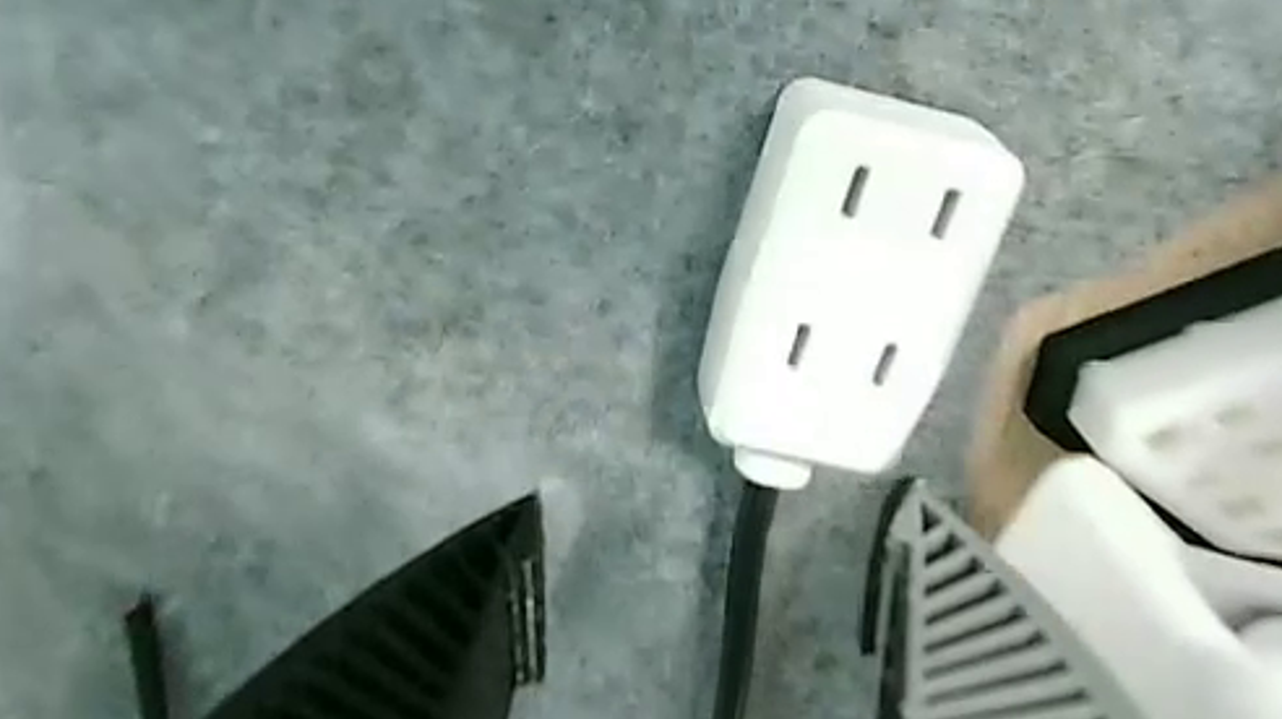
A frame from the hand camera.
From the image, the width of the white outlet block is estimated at 32 mm.
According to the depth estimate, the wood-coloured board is 169 mm from the camera.
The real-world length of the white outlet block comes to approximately 58 mm.
